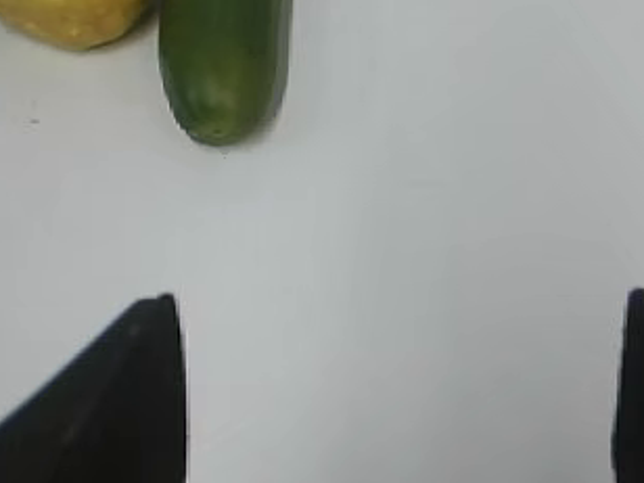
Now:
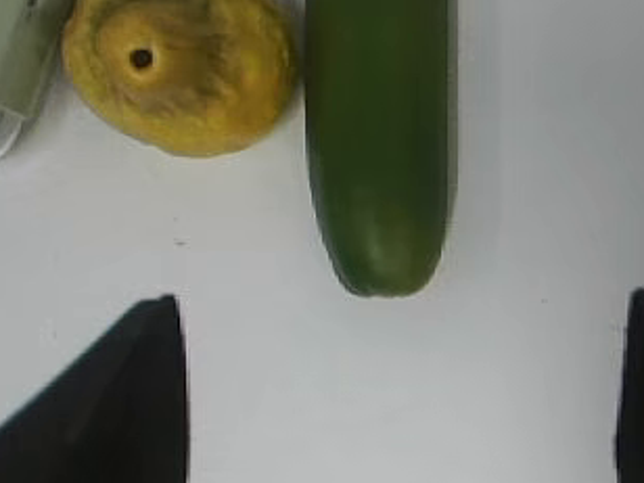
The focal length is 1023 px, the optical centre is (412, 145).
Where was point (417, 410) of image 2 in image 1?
[239, 249]
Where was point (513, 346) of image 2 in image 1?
[329, 198]
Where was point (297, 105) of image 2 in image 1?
[155, 28]
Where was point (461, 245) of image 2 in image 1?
[287, 127]
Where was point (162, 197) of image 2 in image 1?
[24, 90]
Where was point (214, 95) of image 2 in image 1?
out of view
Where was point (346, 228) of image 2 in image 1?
[187, 68]
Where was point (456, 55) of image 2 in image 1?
out of view
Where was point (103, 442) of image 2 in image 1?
on the gripper
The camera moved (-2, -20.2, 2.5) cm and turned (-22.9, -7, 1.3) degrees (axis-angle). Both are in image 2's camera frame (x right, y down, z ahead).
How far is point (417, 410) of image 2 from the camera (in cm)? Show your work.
Match in image 1: (239, 249)
Lens distortion: small
Without the rotation = (239, 249) rotated by (22.9, 7, -1.3) degrees = (361, -166)
Shift in y = -166 - 410 = -576 px
Pixels from centre = -166 - 145 = -311 px
Depth = (focal length * move down - pixels from centre * move ahead) / shift = (1023 * (-20.2) - (-311) * 2.5) / (-576) = (-20664.6 - (-777.5)) / (-576) = -19887.1 / (-576) = 34.5 cm
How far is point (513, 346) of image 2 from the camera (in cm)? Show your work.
Match in image 1: (329, 198)
Lens distortion: small
Without the rotation = (329, 198) rotated by (22.9, 7, -1.3) degrees = (451, -226)
Shift in y = -226 - 346 = -572 px
Pixels from centre = -226 - 145 = -371 px
Depth = (focal length * move down - pixels from centre * move ahead) / shift = (1023 * (-20.2) - (-371) * 2.5) / (-572) = (-20664.6 - (-927.5)) / (-572) = -19737.1 / (-572) = 34.5 cm
